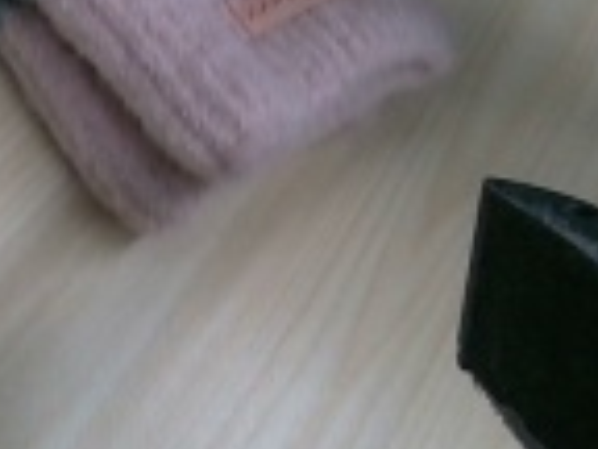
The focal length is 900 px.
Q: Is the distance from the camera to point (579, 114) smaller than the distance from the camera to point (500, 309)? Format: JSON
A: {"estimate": false}
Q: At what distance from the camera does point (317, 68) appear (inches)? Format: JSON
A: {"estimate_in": 7.3}
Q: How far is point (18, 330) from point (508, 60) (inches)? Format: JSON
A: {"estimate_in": 6.7}
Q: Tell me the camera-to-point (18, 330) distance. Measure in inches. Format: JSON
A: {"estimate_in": 6.1}
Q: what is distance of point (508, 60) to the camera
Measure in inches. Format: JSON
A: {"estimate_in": 10.7}
